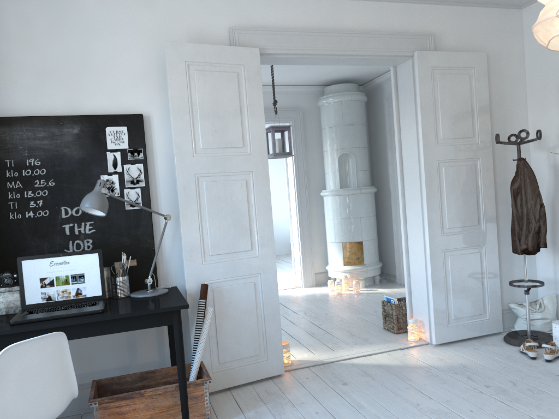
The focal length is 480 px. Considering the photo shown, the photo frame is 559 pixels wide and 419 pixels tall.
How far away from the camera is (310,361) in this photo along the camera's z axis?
373 cm

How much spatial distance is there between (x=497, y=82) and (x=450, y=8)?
2.42ft

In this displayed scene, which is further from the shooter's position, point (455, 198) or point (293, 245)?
point (293, 245)

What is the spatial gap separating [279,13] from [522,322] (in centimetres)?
317

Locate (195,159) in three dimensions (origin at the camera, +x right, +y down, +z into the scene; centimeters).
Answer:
(-55, -39, 320)

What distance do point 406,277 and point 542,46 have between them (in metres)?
2.23

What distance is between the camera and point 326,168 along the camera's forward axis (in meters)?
6.64

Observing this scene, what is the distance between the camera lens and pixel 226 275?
130 inches

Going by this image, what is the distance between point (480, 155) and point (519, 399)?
196 centimetres

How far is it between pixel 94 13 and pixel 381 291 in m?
4.54

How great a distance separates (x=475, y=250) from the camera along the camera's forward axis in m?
3.98

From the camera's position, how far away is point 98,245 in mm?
3115

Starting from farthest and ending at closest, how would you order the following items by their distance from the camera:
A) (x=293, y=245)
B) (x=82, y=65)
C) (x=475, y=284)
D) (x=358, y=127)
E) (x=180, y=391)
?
(x=293, y=245) > (x=358, y=127) > (x=475, y=284) > (x=82, y=65) > (x=180, y=391)

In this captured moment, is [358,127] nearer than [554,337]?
No

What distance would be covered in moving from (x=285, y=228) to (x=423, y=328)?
23.1 ft

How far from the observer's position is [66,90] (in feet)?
10.2

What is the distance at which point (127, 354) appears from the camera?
3.24m

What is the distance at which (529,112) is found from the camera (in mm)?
4195

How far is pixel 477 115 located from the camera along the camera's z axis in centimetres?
396

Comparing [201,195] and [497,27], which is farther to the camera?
[497,27]

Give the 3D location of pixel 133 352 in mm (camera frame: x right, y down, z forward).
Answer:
(-980, 898, 3248)

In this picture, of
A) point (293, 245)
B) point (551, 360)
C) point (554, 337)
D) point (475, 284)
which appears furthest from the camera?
point (293, 245)

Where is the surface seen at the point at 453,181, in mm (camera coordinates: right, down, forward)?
(1404, -293, 3896)
